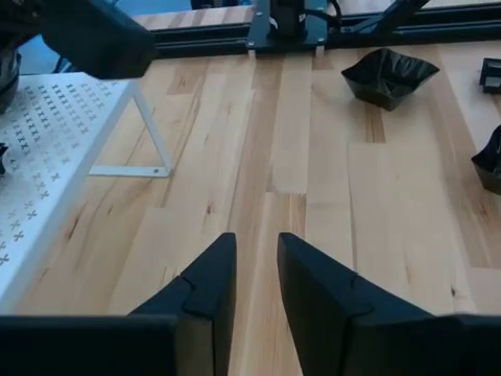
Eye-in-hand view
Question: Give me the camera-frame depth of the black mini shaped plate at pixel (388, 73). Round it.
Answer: From the viewpoint of this photo, the black mini shaped plate at pixel (388, 73) is 44 centimeters away.

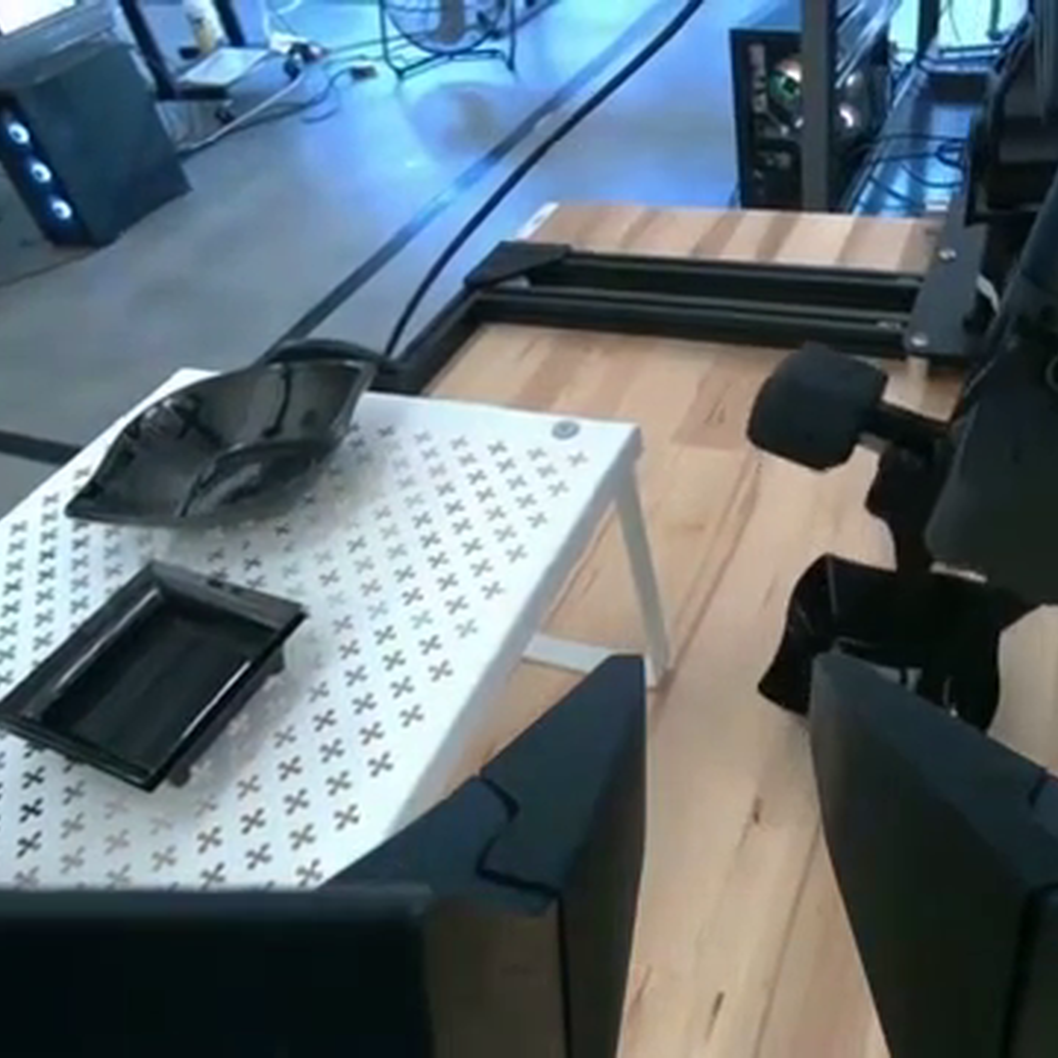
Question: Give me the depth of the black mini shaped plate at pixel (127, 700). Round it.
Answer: From the viewpoint of this photo, the black mini shaped plate at pixel (127, 700) is 26 centimeters away.

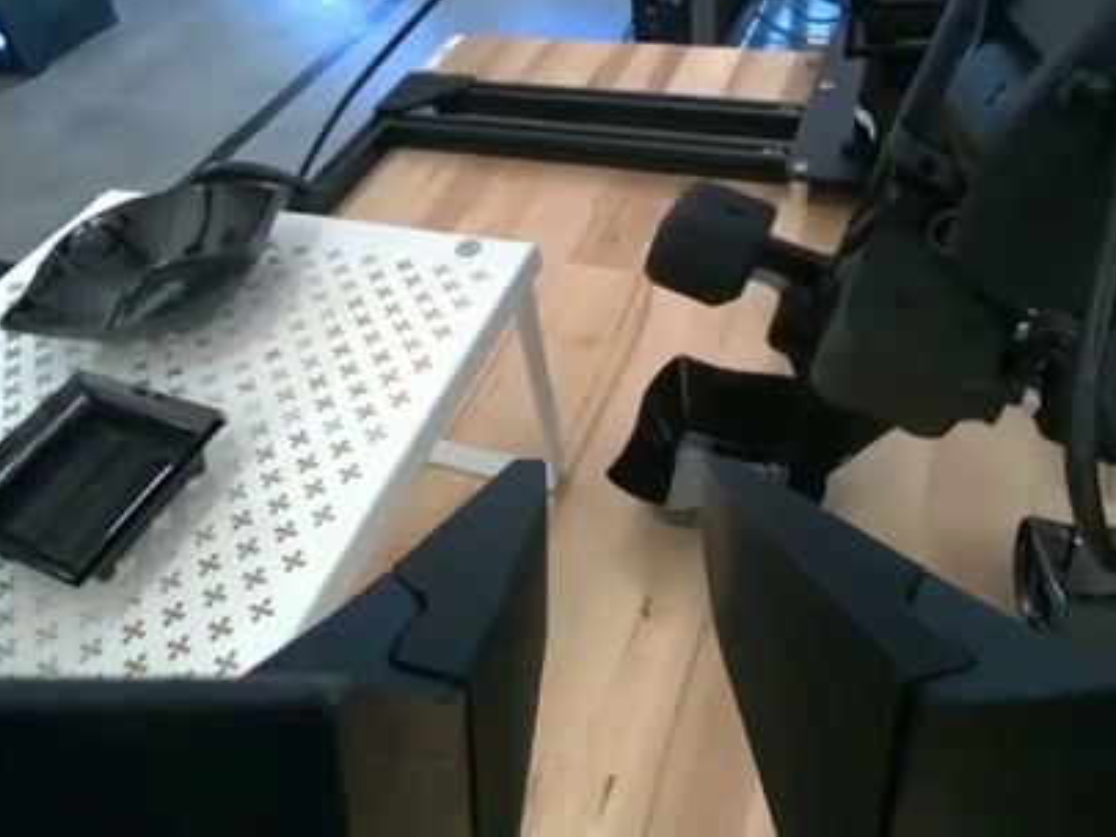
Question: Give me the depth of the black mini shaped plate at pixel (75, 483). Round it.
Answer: From the viewpoint of this photo, the black mini shaped plate at pixel (75, 483) is 27 centimeters away.

